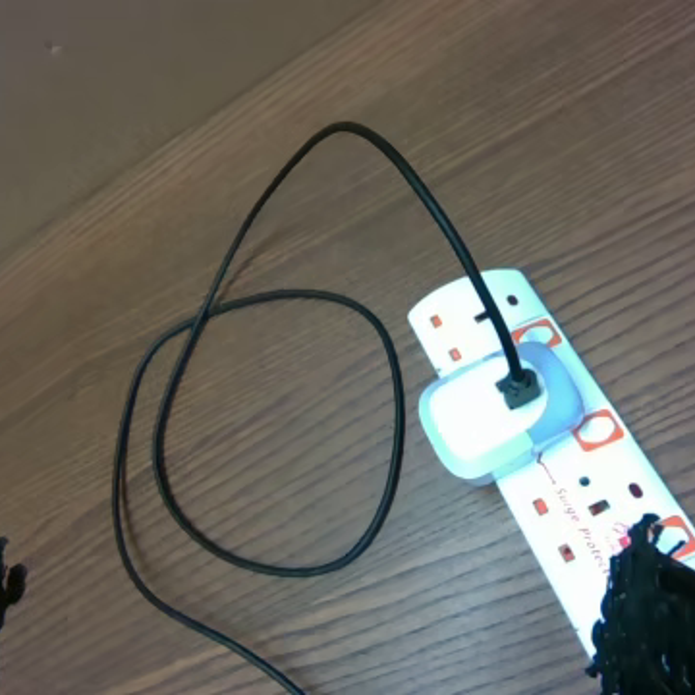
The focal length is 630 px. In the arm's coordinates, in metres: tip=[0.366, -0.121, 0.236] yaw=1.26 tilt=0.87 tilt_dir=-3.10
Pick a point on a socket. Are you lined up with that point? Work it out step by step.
Socket: pixel (564, 460)
Where the gripper would land if lowered straight down: (502, 585)
Gap right in the image ≈ 0.037 m
Gap up in the image ≈ 0.054 m
Image right, in the arm's axes = (cos(yaw), sin(yaw)) = (cos(1.26), sin(1.26)) = (0.306, 0.952)
Image up, in the arm's axes = (-sin(yaw), cos(yaw)) = (-0.952, 0.306)
Move = gap right × image right + gap up × image up = 0.037 × (0.306, 0.952) + 0.054 × (-0.952, 0.306) = (-0.040, 0.052) m
Target = tip + move = (0.366, -0.121) + (-0.040, 0.052) = (0.326, -0.069) m
Distance to move = √((-0.040)² + 0.052²) = 0.066 m
Lined up (within 0.02 m)? 0.066 ≥ 0.02, so no
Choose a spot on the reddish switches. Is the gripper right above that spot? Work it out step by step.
Reddish switches: pixel (599, 431)
Where the gripper would land if lowered straight down: (502, 585)
Gap right in the image ≈ 0.054 m
Gap up in the image ≈ 0.067 m
Image right, in the arm's axes = (cos(yaw), sin(yaw)) = (cos(1.26), sin(1.26)) = (0.306, 0.952)
Image up, in the arm's axes = (-sin(yaw), cos(yaw)) = (-0.952, 0.306)
Move = gap right × image right + gap up × image up = 0.054 × (0.306, 0.952) + 0.067 × (-0.952, 0.306) = (-0.047, 0.072) m
Target = tip + move = (0.366, -0.121) + (-0.047, 0.072) = (0.319, -0.049) m
Distance to move = √((-0.047)² + 0.072²) = 0.086 m
Lined up (within 0.02 m)? 0.086 ≥ 0.02, so no
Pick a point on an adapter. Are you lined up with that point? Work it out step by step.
Adapter: pixel (493, 419)
Where the gripper would land if lowered straight down: (502, 585)
Gap right in the image ≈ 0.011 m
Gap up in the image ≈ 0.069 m
Image right, in the arm's axes = (cos(yaw), sin(yaw)) = (cos(1.26), sin(1.26)) = (0.306, 0.952)
Image up, in the arm's axes = (-sin(yaw), cos(yaw)) = (-0.952, 0.306)
Move = gap right × image right + gap up × image up = 0.011 × (0.306, 0.952) + 0.069 × (-0.952, 0.306) = (-0.062, 0.032) m
Target = tip + move = (0.366, -0.121) + (-0.062, 0.032) = (0.304, -0.089) m
Distance to move = √((-0.062)² + 0.032²) = 0.070 m
Lined up (within 0.02 m)? 0.070 ≥ 0.02, so no
